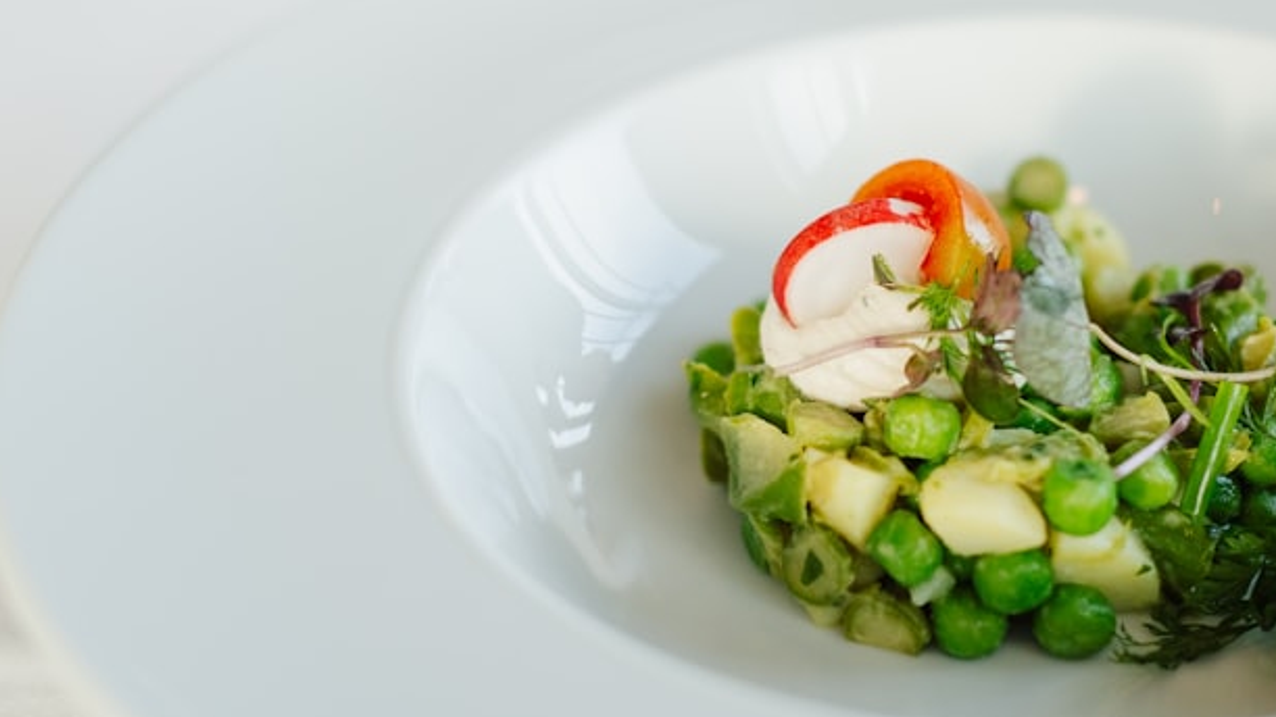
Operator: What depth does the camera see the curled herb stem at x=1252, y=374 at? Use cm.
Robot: 29.7
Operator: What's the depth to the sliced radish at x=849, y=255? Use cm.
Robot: 30.8
